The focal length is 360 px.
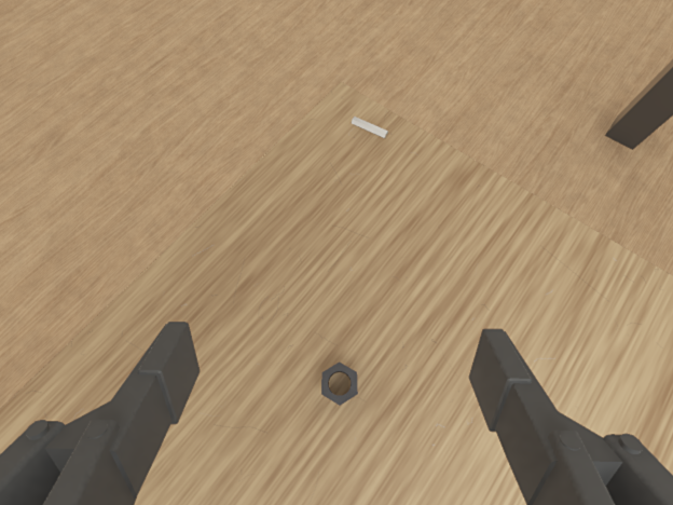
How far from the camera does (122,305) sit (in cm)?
29.6

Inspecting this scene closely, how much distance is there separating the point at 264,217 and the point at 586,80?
5.716 ft

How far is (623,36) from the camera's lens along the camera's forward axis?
1589mm

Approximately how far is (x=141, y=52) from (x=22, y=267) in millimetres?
1036

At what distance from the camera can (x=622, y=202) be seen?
128.5 centimetres

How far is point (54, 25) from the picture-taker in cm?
168.4

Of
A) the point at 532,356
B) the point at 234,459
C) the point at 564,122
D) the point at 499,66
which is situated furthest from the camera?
the point at 499,66

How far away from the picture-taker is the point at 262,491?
245 millimetres

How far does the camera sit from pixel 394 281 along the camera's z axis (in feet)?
0.983

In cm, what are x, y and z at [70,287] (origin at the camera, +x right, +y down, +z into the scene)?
(-89.1, 11.8, 120.3)

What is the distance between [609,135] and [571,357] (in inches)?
58.64

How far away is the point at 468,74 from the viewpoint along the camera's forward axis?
152.2cm

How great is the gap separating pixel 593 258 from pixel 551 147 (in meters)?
1.295

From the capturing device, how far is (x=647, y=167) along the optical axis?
4.385 ft

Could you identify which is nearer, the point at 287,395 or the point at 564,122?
the point at 287,395

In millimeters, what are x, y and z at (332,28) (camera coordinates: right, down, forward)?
(-18, -1014, 1641)
